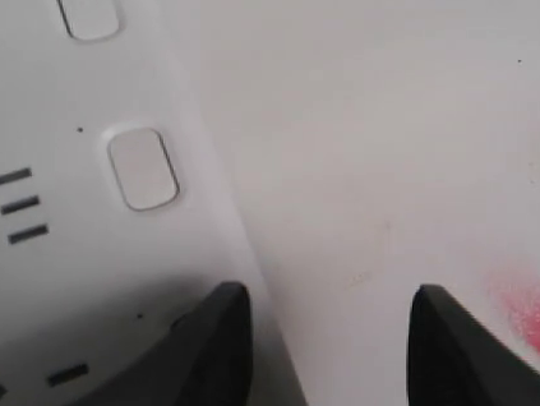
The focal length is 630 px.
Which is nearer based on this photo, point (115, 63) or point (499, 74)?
point (115, 63)

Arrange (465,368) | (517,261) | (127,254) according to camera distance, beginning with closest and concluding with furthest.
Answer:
(465,368) → (127,254) → (517,261)

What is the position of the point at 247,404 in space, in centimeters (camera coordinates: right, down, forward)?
(-0.4, 4.1, 13.0)

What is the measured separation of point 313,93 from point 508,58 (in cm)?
6.3

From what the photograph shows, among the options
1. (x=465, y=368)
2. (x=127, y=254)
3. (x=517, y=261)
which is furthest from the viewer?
(x=517, y=261)

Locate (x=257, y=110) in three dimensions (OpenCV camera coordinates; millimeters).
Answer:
(-4, -26, 175)

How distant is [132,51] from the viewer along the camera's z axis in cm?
14.6

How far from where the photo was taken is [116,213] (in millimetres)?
136

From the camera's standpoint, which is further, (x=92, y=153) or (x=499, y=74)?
(x=499, y=74)

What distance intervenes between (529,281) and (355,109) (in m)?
0.068

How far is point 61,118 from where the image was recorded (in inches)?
5.50

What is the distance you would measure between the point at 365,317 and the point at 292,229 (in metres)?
0.030

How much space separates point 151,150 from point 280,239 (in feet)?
0.146

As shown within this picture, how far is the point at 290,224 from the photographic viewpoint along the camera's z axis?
0.168 metres

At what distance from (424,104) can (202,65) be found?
6.5 cm

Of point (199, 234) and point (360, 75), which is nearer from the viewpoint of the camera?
point (199, 234)

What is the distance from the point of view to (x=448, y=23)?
0.619 ft

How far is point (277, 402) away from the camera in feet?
0.430

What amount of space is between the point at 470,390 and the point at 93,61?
0.347ft

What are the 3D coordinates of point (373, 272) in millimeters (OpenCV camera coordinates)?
(28, 19, 166)

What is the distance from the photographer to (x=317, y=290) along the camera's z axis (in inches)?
6.45

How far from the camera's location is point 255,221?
0.549 feet

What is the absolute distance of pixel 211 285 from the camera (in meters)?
0.135
